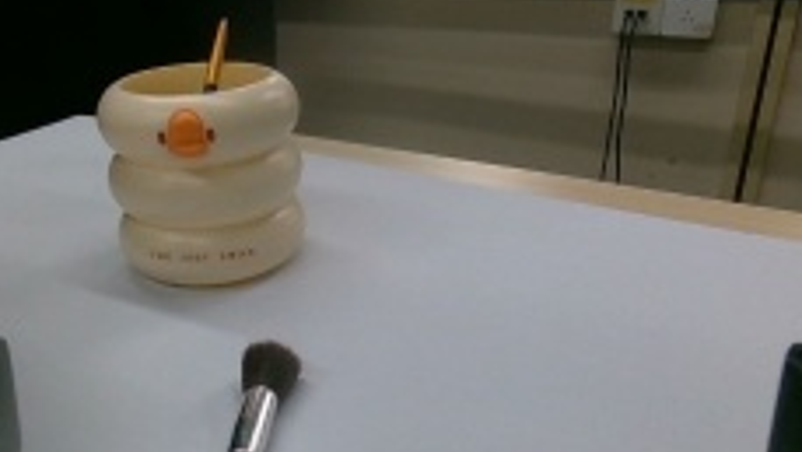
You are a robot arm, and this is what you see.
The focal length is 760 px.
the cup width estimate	0.095 m.
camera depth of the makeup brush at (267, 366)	0.301 m.
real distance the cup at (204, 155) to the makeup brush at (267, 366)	0.112 m.
